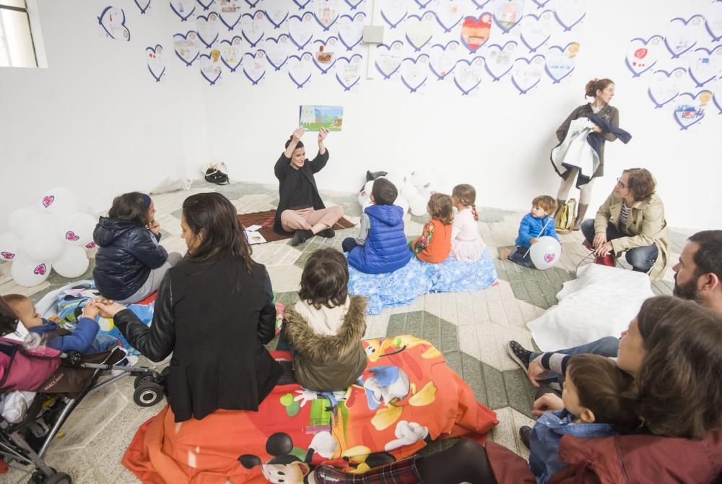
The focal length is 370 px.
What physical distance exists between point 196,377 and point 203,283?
0.40 metres

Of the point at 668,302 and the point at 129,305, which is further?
the point at 129,305

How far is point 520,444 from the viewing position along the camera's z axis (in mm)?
1846

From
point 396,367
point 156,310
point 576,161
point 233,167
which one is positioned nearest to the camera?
point 156,310

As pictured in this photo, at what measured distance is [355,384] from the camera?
1.79m

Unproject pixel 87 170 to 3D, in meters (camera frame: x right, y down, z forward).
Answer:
(-3.06, -0.80, 4.11)

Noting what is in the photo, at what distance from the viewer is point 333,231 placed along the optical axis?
419cm

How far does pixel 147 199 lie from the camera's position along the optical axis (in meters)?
2.41

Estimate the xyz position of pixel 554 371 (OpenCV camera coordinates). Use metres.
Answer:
(1.08, 0.72, 2.05)

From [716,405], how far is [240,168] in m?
5.96

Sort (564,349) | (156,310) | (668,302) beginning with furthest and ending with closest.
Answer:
(564,349) > (156,310) > (668,302)

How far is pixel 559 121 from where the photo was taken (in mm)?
4762

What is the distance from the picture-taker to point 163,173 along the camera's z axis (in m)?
5.26

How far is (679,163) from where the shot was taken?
4.67 metres

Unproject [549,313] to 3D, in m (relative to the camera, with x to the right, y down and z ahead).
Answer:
(1.37, 0.52, 2.68)

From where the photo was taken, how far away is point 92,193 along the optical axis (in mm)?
4223

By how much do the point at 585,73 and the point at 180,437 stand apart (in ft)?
17.7

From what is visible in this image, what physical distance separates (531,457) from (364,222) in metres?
2.09

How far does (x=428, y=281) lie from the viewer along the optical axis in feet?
10.6

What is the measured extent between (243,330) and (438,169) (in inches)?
174

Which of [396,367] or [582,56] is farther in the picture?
[582,56]

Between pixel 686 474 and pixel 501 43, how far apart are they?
485 cm
